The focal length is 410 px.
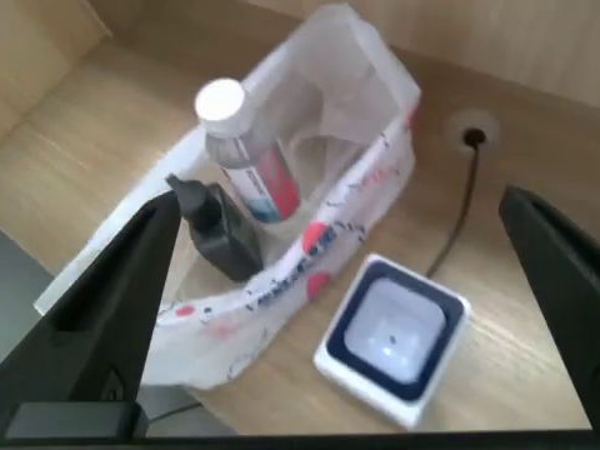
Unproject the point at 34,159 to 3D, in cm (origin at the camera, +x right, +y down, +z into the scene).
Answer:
(-35.6, -8.8, 55.0)

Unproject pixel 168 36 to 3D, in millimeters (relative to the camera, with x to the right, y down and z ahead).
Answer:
(-202, -289, 625)

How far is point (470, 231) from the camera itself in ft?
1.29

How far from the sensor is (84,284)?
0.284ft

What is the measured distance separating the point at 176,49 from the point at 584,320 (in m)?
0.64

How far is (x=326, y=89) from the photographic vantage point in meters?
0.39

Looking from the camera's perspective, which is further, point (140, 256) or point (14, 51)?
point (14, 51)

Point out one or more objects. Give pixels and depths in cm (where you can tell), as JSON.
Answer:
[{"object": "scanner", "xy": [393, 331]}, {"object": "cable", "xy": [461, 216]}, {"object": "pump bottle", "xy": [214, 231], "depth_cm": 36.7}, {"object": "bag", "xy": [370, 75]}]

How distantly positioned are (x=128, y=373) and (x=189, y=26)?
65.0 cm

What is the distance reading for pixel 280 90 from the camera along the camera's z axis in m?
0.38

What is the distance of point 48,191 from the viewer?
0.52 metres

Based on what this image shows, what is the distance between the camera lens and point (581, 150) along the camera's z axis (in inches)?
16.07

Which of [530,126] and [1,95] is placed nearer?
[530,126]

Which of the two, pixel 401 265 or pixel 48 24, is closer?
pixel 401 265

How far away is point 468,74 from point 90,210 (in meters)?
0.47

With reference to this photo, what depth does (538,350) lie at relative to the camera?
33.4cm

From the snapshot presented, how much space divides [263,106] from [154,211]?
28.5 centimetres

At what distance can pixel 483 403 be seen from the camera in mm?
323
